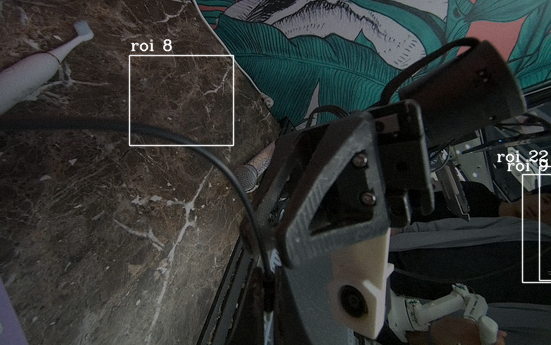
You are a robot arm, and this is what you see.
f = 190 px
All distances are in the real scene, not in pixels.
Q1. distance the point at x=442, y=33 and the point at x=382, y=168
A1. 24.3 inches

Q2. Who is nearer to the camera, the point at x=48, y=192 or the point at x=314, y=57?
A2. the point at x=48, y=192

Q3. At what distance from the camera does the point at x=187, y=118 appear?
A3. 14.8 inches

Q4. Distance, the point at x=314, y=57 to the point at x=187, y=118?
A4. 16.9 inches

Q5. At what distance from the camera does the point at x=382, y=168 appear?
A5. 4.1 inches

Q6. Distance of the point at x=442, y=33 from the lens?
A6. 19.1 inches

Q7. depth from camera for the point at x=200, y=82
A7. 17.2 inches

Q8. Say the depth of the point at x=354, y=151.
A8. 3.6 inches

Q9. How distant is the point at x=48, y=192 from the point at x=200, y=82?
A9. 12.6 inches

